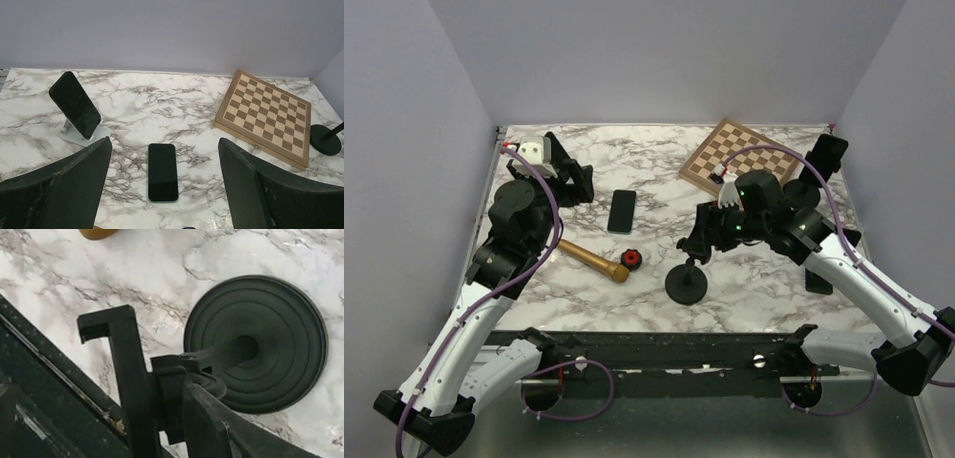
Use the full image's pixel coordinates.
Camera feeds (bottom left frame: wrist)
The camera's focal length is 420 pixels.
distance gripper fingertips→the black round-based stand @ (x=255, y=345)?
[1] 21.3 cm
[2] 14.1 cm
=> 1
